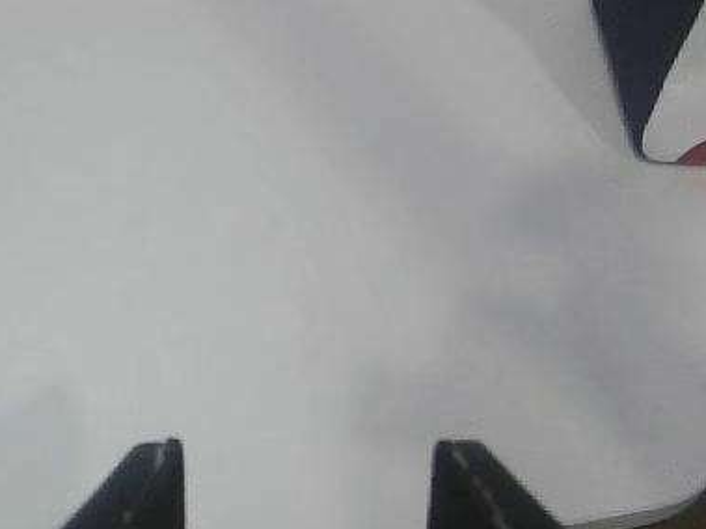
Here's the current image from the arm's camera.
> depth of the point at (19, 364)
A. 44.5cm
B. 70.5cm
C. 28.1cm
C.
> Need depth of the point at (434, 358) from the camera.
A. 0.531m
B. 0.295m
B.
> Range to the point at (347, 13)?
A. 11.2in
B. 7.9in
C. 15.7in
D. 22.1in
C.
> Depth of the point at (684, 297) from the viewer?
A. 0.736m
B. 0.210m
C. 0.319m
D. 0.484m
C.
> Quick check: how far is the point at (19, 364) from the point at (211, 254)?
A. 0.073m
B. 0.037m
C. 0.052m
A.
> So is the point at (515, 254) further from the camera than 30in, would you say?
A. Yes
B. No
B.
